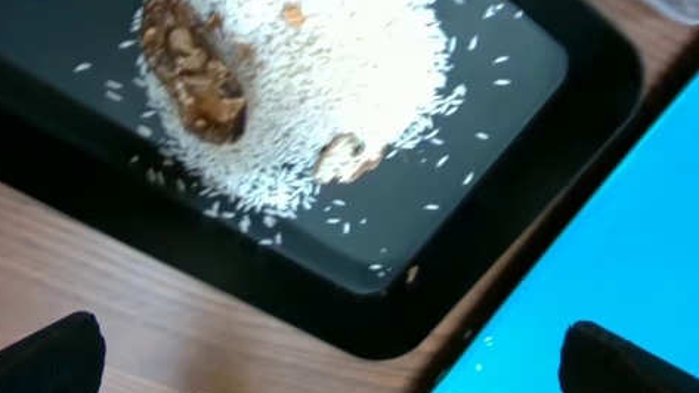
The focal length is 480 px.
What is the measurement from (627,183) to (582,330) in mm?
204

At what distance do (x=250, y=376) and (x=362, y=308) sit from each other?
0.086 meters

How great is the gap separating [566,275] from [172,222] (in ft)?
0.727

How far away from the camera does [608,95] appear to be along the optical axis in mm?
210

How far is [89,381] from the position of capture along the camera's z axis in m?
0.091

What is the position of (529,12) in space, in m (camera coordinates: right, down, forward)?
(0.081, -0.083, 0.213)

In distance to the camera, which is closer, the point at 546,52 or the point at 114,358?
the point at 546,52

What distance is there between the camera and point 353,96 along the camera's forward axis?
0.219m

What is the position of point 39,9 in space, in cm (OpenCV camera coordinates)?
(-12.9, -7.8, 19.0)

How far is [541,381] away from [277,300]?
0.643 feet

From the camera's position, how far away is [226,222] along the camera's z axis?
244 mm

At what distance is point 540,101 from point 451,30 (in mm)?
59

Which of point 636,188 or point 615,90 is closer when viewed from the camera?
point 615,90

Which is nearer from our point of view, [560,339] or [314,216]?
[314,216]

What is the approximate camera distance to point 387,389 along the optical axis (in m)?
0.314

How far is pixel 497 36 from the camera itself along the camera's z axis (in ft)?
0.715

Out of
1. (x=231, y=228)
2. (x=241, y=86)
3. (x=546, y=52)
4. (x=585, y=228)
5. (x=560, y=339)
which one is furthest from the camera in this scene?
(x=560, y=339)

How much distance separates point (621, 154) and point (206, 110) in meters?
0.210

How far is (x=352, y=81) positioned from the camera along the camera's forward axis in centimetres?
21.6

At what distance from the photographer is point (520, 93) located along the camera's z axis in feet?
0.762

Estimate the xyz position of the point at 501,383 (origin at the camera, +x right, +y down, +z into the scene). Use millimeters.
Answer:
(98, 120, 318)

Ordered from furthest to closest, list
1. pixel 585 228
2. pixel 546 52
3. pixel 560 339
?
pixel 560 339
pixel 585 228
pixel 546 52

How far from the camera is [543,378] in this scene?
0.321 m
